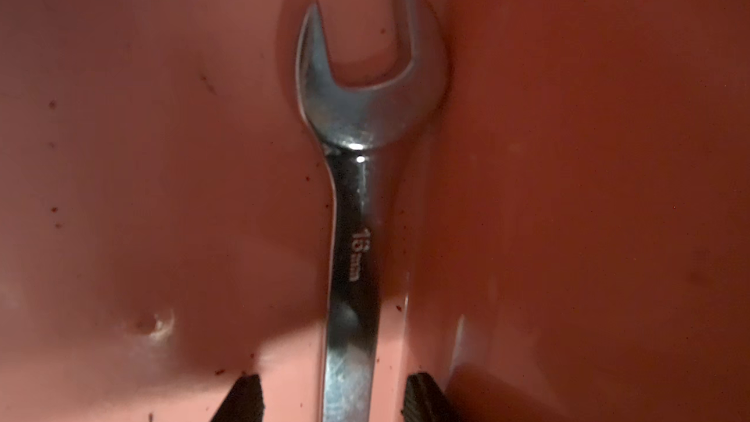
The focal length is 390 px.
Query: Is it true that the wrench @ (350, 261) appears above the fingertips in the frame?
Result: yes
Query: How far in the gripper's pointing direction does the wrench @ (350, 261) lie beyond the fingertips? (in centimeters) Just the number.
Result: 1.3
